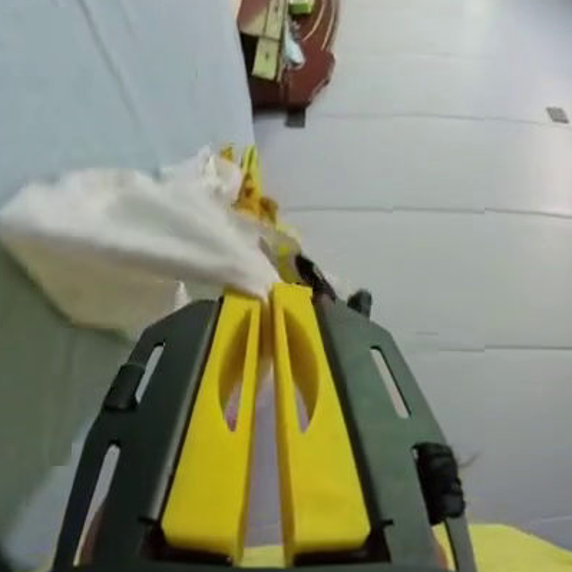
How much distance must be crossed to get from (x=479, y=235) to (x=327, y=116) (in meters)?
1.110

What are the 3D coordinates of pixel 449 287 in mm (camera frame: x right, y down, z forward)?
(779, 4, 1845)

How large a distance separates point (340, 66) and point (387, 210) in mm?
1118

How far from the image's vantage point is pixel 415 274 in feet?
6.236

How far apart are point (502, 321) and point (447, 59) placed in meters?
1.750

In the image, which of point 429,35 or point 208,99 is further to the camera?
point 429,35

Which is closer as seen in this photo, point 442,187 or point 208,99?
point 208,99

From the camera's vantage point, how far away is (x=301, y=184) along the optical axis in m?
2.166

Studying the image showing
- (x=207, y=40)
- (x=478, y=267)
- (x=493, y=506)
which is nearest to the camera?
(x=207, y=40)

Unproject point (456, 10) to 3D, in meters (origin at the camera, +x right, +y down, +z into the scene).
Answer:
(1.314, -2.076, 2.513)

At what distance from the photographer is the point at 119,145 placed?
534mm

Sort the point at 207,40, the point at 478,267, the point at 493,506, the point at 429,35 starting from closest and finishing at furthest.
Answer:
the point at 207,40 → the point at 493,506 → the point at 478,267 → the point at 429,35

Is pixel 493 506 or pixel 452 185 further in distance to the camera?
pixel 452 185

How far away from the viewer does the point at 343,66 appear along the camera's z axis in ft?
7.927

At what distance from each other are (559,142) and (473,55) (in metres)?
0.849

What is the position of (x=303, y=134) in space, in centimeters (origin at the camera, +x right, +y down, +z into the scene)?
(10.6, -88.7, 227.4)

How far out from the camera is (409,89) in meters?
2.272

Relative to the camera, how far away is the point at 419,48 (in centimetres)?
239.4

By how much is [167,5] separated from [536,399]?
1.938 m

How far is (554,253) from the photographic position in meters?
1.775

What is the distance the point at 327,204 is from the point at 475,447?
4.550 feet

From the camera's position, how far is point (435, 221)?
1965 mm

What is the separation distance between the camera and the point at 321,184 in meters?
2.150
